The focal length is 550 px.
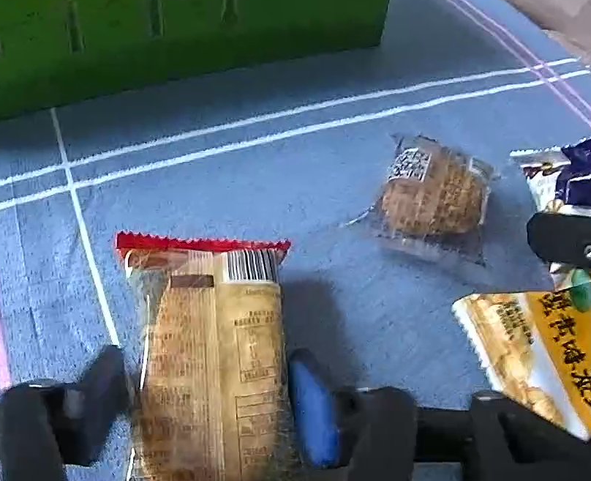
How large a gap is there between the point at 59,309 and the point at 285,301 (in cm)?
7.6

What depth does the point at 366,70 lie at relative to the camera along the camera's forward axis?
0.277 meters

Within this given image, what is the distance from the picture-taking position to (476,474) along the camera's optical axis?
7.4 cm

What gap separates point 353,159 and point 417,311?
0.075 m

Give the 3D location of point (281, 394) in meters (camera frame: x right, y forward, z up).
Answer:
(-0.003, 0.130, -0.037)

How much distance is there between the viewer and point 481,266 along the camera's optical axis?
20.5 cm

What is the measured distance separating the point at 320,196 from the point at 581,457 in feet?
0.509

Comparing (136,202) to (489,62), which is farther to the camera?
(489,62)

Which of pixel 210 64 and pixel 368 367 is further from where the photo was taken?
pixel 210 64

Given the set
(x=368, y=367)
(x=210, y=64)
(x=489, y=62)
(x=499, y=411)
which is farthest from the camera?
(x=489, y=62)

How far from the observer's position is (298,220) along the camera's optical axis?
207 mm

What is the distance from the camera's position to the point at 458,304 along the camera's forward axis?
0.187 meters

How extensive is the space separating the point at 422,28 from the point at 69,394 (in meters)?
0.301

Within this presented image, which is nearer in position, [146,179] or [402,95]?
[146,179]

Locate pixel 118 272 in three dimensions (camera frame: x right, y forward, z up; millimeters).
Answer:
(-60, 181, -11)

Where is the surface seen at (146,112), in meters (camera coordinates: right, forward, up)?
(-0.066, 0.235, 0.058)

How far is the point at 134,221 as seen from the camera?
0.195 m

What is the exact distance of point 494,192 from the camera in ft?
0.763

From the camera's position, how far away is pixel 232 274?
14.7 centimetres

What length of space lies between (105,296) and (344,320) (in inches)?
3.17

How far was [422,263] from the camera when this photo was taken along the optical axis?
20.3 cm

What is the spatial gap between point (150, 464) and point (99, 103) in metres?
0.174

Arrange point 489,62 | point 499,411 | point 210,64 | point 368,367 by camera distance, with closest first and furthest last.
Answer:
point 499,411 → point 368,367 → point 210,64 → point 489,62
